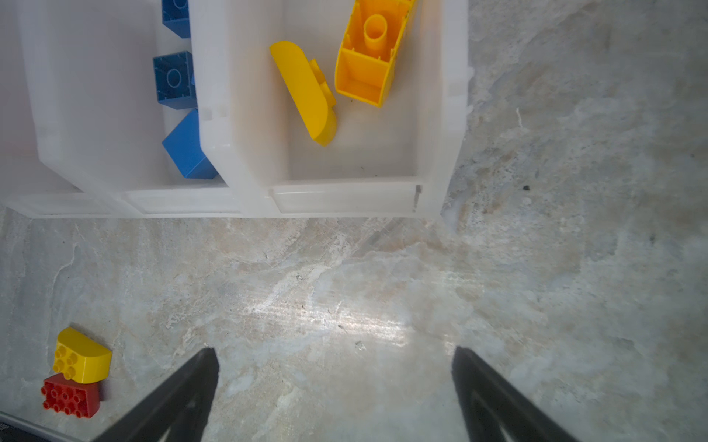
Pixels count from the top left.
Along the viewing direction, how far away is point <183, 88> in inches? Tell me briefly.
About 7.6 inches.
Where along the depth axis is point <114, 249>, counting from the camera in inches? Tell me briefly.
10.2 inches or so.
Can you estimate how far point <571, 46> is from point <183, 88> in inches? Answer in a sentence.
I'd say 10.6 inches.
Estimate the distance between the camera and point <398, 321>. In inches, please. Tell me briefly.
Depth: 7.9 inches.
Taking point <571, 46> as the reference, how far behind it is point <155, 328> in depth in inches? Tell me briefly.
Around 3.9 inches deeper.
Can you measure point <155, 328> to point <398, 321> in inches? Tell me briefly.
Around 9.7 inches.
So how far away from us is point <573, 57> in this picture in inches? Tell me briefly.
Roughly 6.2 inches from the viewpoint.
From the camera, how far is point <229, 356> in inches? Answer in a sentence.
The depth is 9.4 inches.
